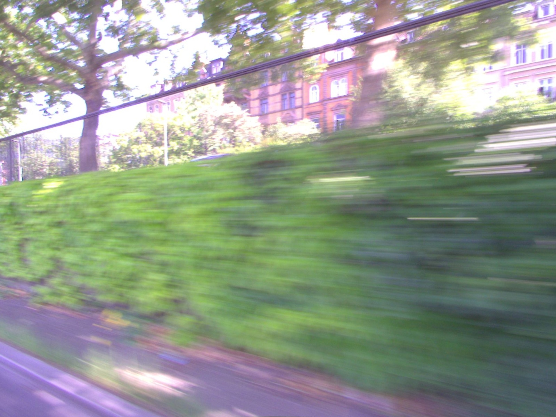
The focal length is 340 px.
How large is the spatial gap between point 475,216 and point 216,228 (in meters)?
2.25

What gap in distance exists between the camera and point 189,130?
401 cm

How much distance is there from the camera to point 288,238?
284 centimetres

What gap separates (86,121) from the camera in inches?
207

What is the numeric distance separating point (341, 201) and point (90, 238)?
3658 mm

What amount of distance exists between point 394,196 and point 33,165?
6512 mm

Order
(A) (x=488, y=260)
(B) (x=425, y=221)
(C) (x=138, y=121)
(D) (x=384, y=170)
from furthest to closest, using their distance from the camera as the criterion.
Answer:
(C) (x=138, y=121) > (D) (x=384, y=170) > (B) (x=425, y=221) > (A) (x=488, y=260)

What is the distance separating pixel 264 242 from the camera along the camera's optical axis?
3155 millimetres

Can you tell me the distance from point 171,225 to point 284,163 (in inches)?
64.4

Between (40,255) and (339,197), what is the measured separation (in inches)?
199

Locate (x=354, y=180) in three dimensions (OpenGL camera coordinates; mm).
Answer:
(608, 216, -2723)

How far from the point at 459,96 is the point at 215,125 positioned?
7.92 feet

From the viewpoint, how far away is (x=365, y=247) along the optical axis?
2.24 metres

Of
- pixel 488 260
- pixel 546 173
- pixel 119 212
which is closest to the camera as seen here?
pixel 546 173

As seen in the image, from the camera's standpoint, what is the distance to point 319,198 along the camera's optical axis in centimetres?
278

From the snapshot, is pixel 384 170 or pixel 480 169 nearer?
pixel 480 169

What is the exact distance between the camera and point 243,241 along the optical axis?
3.17 metres

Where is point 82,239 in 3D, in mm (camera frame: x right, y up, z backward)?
(-2629, -406, -4539)

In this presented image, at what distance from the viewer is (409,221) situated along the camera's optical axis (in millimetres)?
2347

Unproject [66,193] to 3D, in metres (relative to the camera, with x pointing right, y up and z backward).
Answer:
(-3.16, 0.21, -5.07)

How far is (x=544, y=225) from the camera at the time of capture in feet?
5.81

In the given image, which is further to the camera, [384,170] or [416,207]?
[384,170]

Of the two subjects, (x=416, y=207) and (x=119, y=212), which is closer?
(x=416, y=207)
